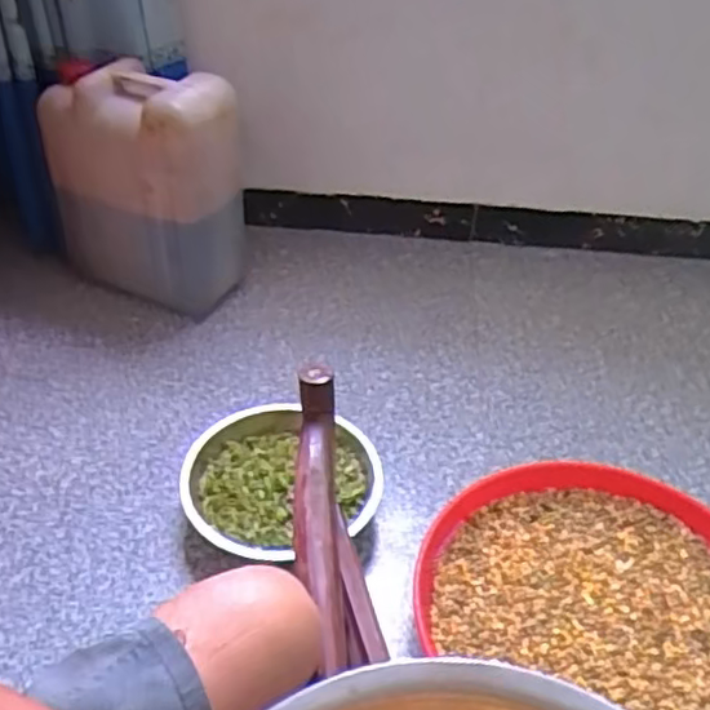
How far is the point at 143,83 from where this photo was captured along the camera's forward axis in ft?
3.76

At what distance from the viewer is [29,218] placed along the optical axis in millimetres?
1385

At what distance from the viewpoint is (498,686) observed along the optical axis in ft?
1.48

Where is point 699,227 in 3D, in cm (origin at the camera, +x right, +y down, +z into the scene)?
(73.4, -27.2, 168.7)

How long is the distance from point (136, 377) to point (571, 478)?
0.70 m

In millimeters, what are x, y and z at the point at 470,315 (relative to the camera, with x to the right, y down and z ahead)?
(218, -75, 1481)

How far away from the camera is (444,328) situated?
1.46m

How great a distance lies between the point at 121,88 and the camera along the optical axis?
1.17 metres

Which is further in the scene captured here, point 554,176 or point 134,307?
point 554,176

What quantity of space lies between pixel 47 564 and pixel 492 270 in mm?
1013

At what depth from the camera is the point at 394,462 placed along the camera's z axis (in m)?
1.22

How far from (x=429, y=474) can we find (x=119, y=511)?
460 millimetres

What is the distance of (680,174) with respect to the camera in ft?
5.35

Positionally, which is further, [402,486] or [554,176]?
[554,176]

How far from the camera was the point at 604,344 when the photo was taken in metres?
1.45

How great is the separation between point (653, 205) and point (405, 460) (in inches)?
33.71

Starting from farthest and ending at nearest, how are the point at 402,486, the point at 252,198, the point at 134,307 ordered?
the point at 252,198 > the point at 134,307 > the point at 402,486

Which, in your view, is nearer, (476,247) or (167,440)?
(167,440)

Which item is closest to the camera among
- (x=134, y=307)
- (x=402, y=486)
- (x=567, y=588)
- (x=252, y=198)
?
(x=567, y=588)

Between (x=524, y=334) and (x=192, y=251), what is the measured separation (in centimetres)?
61.9

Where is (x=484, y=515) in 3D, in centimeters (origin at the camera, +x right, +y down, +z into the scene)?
(18.3, 22.6, 111.3)

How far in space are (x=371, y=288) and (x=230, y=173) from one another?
368 millimetres

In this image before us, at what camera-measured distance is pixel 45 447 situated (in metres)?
1.16
